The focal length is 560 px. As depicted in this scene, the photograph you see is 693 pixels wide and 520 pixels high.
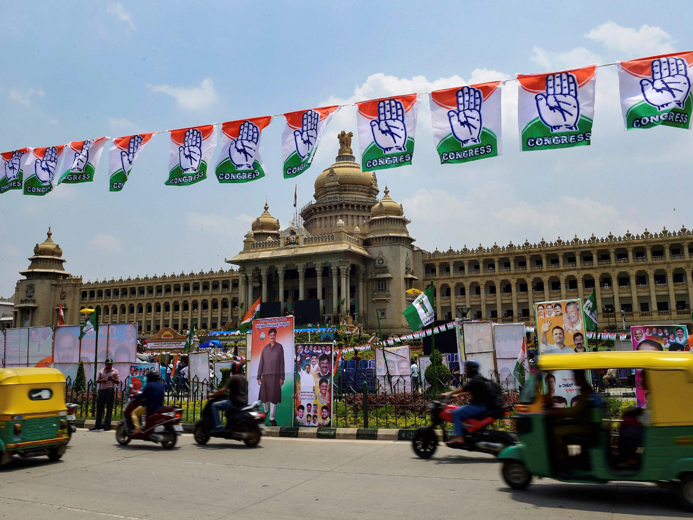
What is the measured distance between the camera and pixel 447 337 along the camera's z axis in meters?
21.9

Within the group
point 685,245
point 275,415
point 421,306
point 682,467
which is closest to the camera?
point 682,467

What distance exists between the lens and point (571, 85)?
1242cm

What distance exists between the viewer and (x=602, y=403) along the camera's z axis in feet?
21.5

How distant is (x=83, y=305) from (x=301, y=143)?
71.1 metres

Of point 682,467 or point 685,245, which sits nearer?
point 682,467

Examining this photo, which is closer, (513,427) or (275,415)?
(513,427)

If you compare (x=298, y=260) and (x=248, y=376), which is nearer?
(x=248, y=376)

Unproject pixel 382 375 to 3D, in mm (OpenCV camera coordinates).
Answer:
(1135, 3681, 18000)

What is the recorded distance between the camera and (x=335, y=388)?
19562 mm

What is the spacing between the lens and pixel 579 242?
52.8 m

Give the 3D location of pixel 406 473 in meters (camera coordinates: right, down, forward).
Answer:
(0.88, 3.11, 8.21)

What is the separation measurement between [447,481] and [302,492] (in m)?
1.97

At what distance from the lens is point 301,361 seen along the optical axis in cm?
1320

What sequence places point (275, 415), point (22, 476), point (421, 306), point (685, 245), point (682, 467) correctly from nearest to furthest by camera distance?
point (682, 467) → point (22, 476) → point (275, 415) → point (421, 306) → point (685, 245)

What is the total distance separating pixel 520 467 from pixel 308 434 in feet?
21.3

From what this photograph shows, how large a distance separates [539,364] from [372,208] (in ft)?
160

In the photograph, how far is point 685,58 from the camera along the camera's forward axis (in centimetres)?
1170

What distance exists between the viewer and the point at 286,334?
12992 millimetres

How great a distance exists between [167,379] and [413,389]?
11712 mm

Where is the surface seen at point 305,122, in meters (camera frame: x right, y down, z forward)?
(-1.07, -3.55, 14.57)

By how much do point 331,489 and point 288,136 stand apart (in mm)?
9791

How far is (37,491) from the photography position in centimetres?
741
